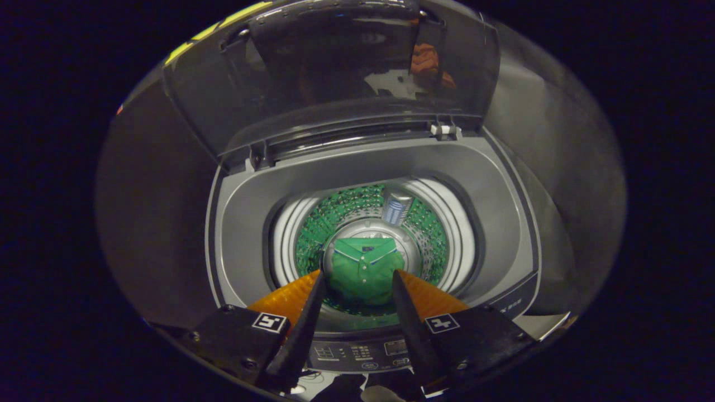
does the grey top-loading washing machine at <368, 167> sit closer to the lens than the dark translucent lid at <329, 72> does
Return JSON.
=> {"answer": false}
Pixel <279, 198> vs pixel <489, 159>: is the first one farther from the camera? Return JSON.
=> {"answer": true}
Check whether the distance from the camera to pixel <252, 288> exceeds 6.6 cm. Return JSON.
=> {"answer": true}
